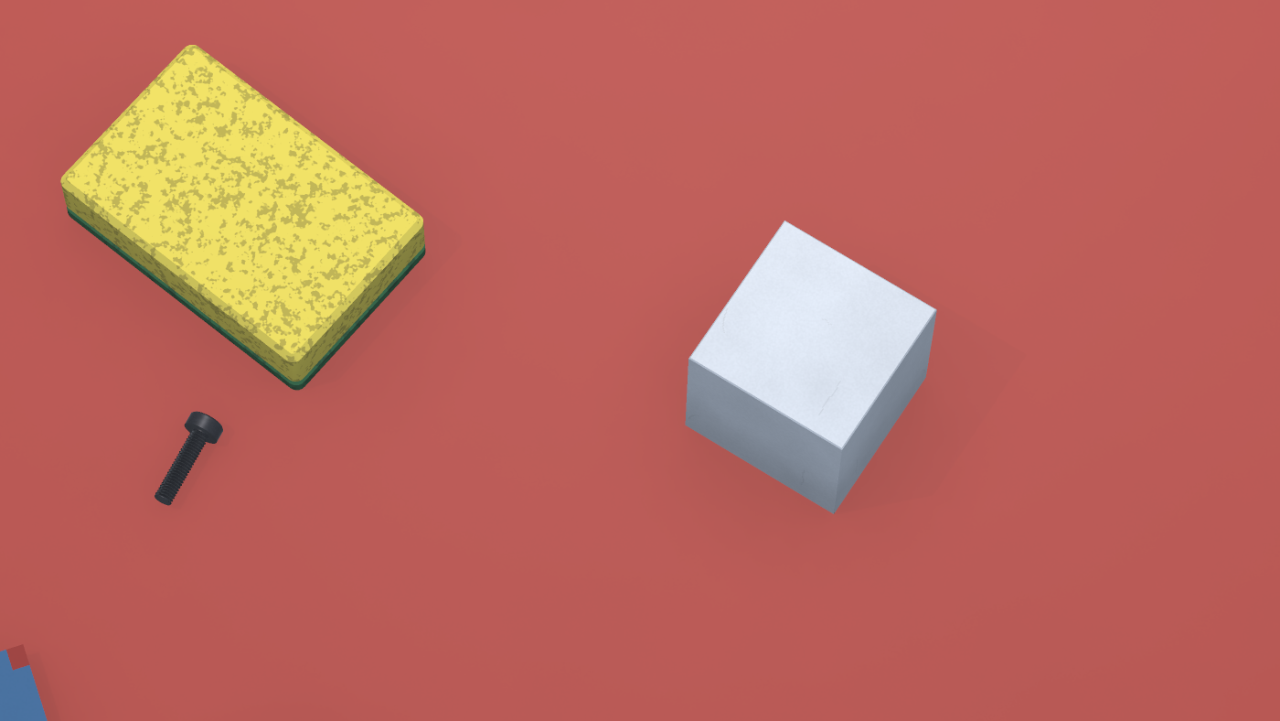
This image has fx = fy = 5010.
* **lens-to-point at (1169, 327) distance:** 5.2 feet
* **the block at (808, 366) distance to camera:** 4.9 feet
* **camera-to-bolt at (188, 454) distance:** 5.1 feet
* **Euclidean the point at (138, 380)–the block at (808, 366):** 0.7 feet
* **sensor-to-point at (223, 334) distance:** 5.1 feet
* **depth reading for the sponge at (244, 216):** 5.1 feet
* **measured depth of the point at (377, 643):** 5.0 feet
